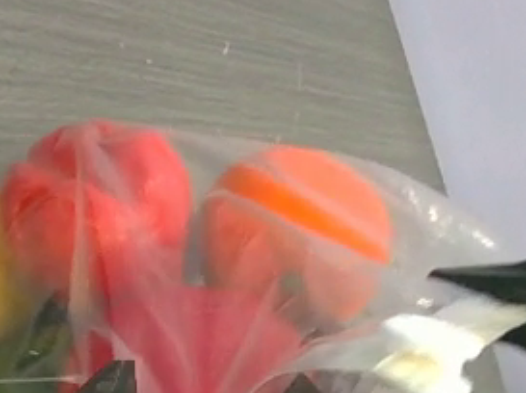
Q1. If I push the red fruit at pixel 93,205 from its right side, will it move toward the centre or away from the centre of the photo?
A1. Away from the centre

Q2. Which side of the orange fruit at pixel 295,224, left or right from the camera's view, can a gripper come in from sideways with no risk of bumping the red fruit at pixel 93,205?
A2. Right

